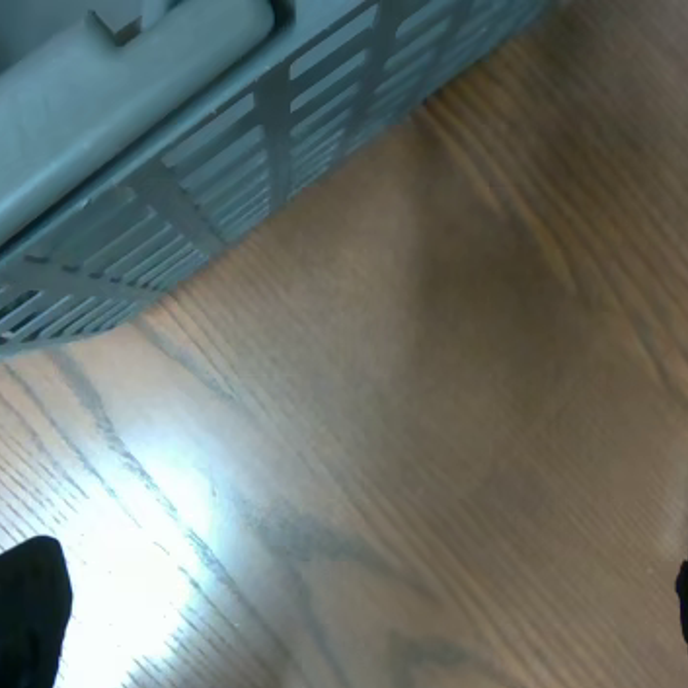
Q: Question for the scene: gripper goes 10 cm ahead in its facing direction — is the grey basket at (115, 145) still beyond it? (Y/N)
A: N
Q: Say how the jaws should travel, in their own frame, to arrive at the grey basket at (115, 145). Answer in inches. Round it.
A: left: 2 in, up: 2 in and forward: 2 in
